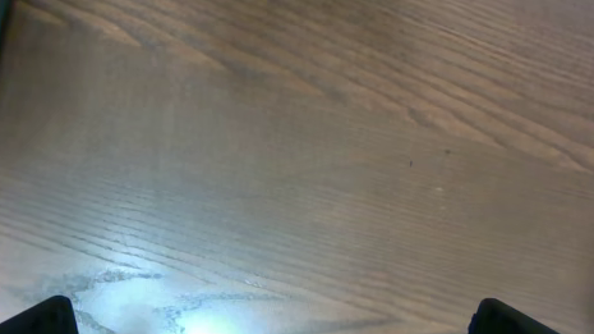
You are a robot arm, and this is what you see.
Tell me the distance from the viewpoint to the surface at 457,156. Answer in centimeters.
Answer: approx. 40.4 cm
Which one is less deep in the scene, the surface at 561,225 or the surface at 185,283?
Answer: the surface at 185,283
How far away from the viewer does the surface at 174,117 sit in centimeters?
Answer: approx. 34.7 cm
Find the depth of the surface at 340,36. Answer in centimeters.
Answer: approx. 37.5 cm
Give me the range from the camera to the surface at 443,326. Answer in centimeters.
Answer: approx. 40.9 cm
